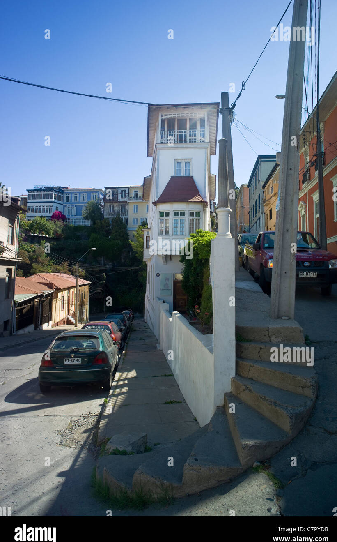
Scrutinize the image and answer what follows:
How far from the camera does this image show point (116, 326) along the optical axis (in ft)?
50.6

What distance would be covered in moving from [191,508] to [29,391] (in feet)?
21.7

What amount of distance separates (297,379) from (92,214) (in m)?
67.1

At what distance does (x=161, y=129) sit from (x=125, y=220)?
4721cm

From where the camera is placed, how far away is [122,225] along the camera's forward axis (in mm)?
62771

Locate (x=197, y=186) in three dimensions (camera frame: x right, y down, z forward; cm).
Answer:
(201, -581, 2421)

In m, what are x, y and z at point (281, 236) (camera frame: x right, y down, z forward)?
(1.85, -0.57, 5.74)

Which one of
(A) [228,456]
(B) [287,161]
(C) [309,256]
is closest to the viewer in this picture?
(A) [228,456]

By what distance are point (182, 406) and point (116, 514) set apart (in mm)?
4076

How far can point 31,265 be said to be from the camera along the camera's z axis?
47366mm

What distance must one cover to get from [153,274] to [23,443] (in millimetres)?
19616

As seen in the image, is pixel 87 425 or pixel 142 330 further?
pixel 142 330

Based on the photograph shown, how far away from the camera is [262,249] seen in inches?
397

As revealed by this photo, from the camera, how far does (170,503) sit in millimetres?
3117

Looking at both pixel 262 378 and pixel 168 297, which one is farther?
pixel 168 297

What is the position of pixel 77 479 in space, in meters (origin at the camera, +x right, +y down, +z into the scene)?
(-1.10, 2.52, 4.30)

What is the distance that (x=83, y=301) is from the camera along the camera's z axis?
45603 millimetres

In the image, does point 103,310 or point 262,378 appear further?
point 103,310

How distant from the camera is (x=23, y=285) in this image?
28125 mm

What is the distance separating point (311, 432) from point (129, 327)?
76.4 feet

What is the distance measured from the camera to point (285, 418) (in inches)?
136

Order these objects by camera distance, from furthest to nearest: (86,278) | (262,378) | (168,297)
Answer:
(86,278) → (168,297) → (262,378)

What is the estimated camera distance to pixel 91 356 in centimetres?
822
